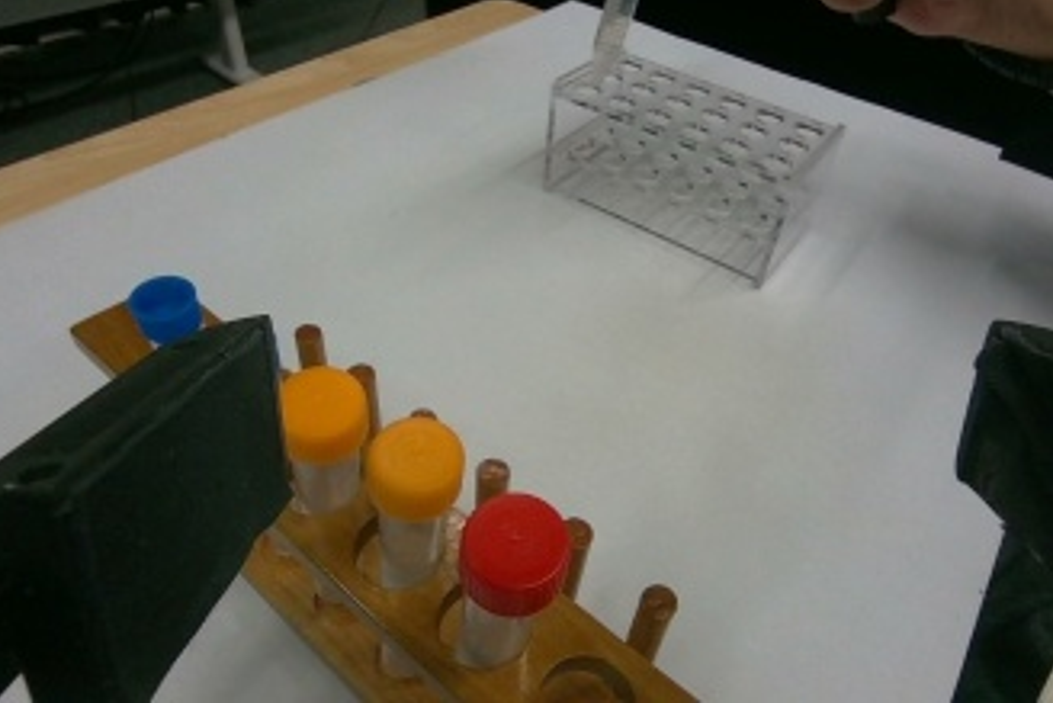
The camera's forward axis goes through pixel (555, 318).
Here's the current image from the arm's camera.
Query: pos of the orange-capped tube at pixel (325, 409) relative to cam, x right, y down, z forward, in inches
Result: -2.0, 0.8, 6.2
